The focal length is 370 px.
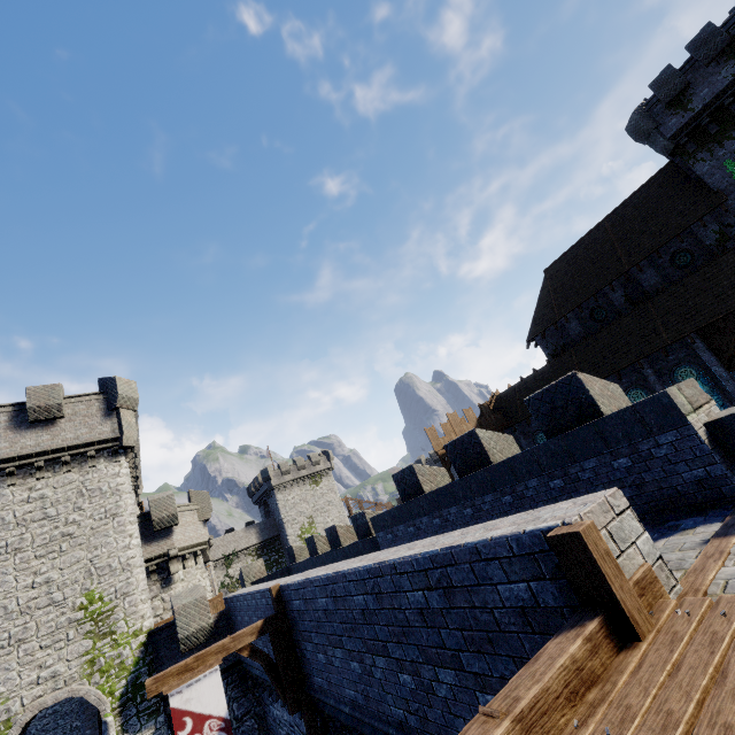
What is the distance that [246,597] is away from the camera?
1388cm

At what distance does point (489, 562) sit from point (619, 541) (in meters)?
1.29

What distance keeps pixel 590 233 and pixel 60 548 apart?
4058 cm

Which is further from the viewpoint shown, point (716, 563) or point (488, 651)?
point (488, 651)

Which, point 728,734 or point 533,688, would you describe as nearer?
point 728,734

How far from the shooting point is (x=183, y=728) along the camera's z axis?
320 inches

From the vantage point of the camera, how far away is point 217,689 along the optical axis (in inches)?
343

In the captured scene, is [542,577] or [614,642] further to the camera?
[542,577]

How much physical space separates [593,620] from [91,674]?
20.9 m

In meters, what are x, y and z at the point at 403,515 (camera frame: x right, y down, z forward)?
(1.11, 4.54, 11.30)

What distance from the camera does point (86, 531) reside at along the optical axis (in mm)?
17297

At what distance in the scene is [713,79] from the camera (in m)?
21.5

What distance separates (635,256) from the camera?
2602 cm

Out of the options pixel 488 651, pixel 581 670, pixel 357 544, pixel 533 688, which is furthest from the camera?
pixel 357 544

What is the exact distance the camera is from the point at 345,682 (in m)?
7.60

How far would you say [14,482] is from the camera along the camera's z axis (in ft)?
55.4

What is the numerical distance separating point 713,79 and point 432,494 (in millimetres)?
29733

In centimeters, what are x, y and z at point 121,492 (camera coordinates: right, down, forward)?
(-1253, 634, 1869)

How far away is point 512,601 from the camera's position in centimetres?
386

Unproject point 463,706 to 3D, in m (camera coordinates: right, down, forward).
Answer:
(1.23, 4.34, 4.70)

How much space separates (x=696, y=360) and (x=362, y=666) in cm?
2545

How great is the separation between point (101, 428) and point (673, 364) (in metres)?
33.2

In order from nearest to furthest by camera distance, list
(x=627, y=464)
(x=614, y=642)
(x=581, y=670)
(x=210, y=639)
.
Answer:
1. (x=581, y=670)
2. (x=614, y=642)
3. (x=627, y=464)
4. (x=210, y=639)
